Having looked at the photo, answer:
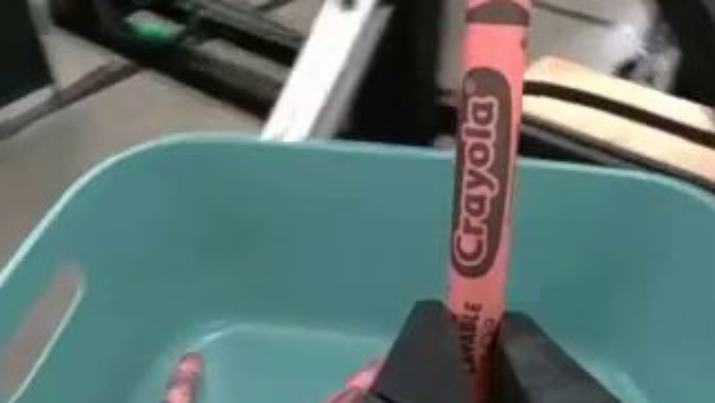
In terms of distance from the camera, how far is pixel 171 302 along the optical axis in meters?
0.255

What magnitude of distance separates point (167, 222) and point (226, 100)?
17.7 cm

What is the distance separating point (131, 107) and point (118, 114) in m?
0.042

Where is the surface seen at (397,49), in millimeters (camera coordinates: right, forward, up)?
(18, 310, 65)

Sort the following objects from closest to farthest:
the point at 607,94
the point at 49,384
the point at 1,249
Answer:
the point at 49,384
the point at 607,94
the point at 1,249

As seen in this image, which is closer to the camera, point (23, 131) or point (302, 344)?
point (302, 344)

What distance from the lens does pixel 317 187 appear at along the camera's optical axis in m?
0.239

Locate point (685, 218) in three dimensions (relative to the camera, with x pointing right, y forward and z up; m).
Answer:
(0.103, 0.216, -0.005)

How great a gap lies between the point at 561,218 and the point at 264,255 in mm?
104

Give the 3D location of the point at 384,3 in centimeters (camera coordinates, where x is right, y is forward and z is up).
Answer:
(1.2, 30.0, 8.3)

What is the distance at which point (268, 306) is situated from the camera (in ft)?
0.875

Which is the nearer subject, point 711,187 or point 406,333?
point 406,333

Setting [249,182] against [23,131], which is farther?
[23,131]

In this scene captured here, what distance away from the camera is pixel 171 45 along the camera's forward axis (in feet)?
1.431

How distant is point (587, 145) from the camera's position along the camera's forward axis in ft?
1.148

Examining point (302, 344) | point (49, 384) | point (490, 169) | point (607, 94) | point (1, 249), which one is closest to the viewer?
point (490, 169)

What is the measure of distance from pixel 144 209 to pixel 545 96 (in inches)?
9.92

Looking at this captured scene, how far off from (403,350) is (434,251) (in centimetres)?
16.1

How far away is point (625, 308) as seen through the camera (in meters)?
0.240

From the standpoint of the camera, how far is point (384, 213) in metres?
0.240

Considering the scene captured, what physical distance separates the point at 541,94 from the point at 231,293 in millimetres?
228

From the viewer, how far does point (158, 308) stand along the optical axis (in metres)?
0.252

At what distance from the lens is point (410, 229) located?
9.52 inches
